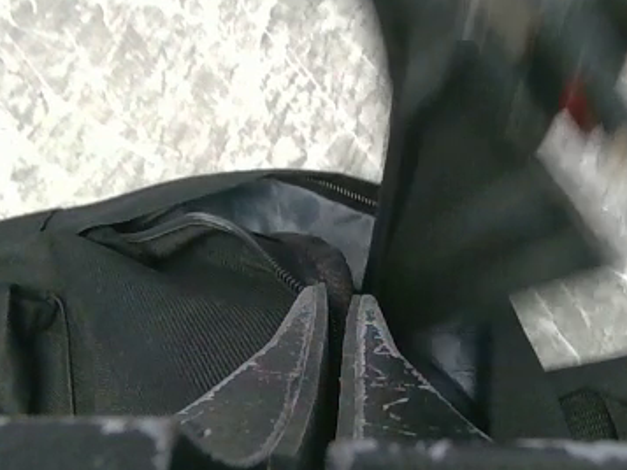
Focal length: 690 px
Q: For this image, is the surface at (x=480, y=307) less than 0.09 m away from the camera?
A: Nope
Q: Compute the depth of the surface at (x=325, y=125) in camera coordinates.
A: 0.403 m
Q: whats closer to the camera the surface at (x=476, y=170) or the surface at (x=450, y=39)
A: The surface at (x=450, y=39)
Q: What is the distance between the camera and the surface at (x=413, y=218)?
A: 0.178 m
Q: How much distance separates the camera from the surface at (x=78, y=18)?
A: 0.456 m
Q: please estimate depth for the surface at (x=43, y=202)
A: 0.408 m
